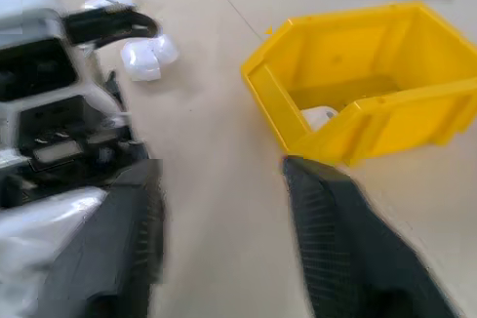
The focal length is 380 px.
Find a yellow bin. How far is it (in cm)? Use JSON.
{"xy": [429, 99], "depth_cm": 26.3}
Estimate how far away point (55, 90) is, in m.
0.173
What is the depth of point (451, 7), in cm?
49.2
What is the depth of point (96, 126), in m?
0.190
